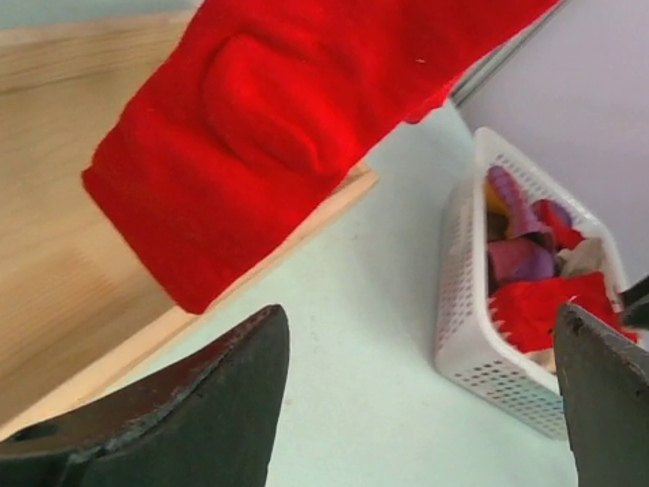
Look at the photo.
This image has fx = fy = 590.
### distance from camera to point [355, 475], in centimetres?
Roughly 44.8 cm.

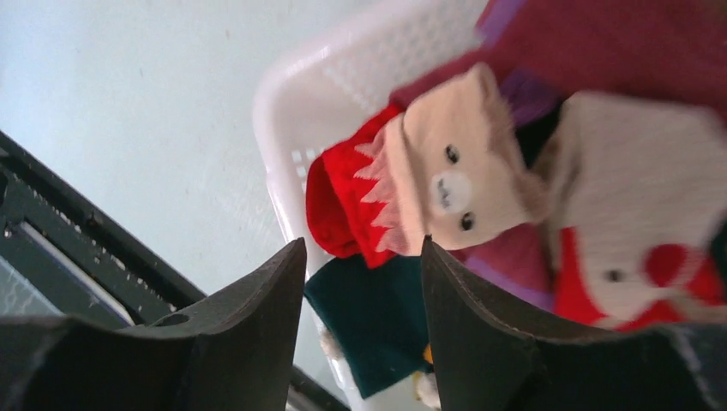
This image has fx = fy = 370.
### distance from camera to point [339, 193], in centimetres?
Roughly 21.5 cm.

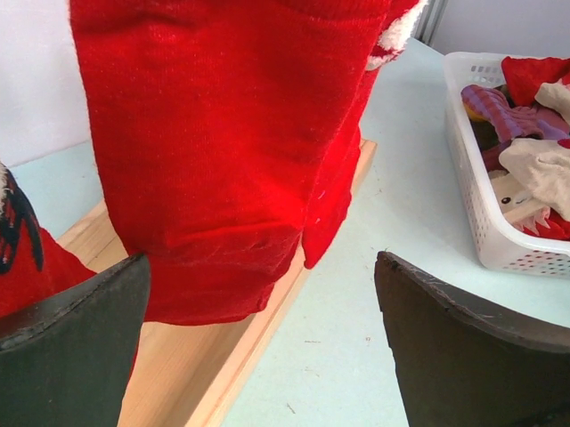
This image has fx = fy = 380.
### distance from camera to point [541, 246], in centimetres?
Roughly 35.0 cm.

